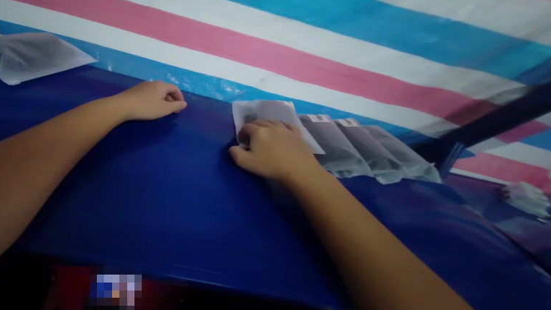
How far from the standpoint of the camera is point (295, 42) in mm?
420

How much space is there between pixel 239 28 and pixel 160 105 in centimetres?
25.9

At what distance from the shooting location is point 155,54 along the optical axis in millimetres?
388

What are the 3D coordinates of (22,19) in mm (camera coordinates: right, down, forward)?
(-468, -338, 245)

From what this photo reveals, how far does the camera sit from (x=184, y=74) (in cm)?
43.3

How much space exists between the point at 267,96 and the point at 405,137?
33.2 cm

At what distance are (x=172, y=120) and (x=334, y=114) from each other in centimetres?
40.3

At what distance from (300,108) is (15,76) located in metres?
0.568

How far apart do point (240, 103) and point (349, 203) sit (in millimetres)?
292

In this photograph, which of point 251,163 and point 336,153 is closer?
point 251,163

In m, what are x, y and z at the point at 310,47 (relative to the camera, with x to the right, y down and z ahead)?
(0.069, -0.266, 0.438)

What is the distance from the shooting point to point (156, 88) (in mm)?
265

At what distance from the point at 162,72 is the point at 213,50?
12.9 cm

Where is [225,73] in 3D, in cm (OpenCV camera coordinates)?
(-9.9, -23.5, 46.3)

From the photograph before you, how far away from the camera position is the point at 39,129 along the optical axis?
0.489ft

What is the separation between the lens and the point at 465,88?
1.897ft

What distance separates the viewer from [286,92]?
0.527 metres

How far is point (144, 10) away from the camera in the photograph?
0.977 feet

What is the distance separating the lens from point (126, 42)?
0.357 metres
